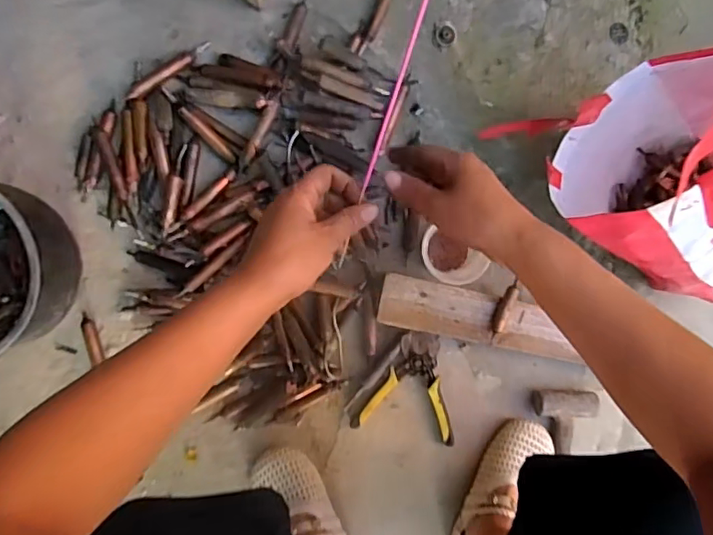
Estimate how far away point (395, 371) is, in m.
0.81
